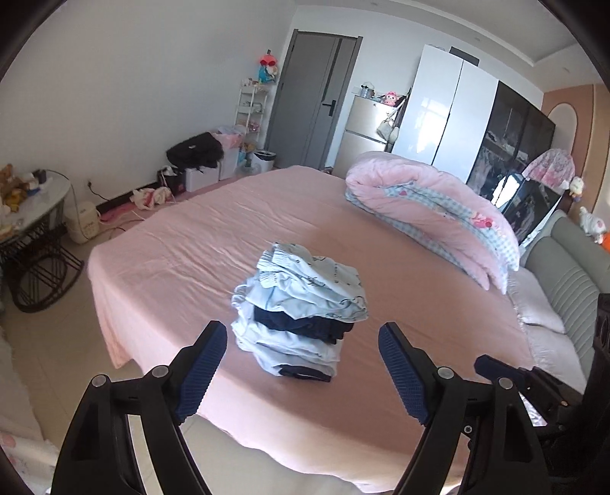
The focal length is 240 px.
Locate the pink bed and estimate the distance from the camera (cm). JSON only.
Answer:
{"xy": [183, 267], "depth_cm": 50.0}

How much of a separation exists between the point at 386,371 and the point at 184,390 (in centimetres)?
43.7

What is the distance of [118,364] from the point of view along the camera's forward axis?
0.55 metres

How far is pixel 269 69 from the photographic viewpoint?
79.37 inches

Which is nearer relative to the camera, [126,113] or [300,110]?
[126,113]

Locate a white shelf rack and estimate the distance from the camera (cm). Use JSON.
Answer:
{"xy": [252, 110], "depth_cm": 212.5}

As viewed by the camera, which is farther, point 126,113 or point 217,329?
point 126,113

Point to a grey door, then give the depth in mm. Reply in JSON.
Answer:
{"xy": [313, 99], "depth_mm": 2343}

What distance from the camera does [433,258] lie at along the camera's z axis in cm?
90.1

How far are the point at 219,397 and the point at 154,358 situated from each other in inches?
7.52

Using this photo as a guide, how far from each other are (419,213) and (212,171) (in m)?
1.80

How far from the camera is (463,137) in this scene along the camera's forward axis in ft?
4.94

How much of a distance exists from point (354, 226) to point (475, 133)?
1.75 m

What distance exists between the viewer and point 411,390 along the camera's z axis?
75 millimetres

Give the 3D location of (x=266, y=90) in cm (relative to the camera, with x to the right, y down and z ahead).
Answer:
(-40.4, -193.8, 213.9)

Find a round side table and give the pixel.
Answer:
[32,206]

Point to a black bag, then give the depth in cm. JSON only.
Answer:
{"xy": [195, 150], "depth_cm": 168.7}

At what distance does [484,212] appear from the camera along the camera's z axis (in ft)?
2.51

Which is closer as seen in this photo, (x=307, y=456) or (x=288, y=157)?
(x=307, y=456)

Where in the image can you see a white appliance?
(86, 225)

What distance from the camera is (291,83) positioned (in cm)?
232.8

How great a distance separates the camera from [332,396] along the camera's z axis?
1.141 feet

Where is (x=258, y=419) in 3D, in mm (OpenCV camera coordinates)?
(-80, 293, 352)
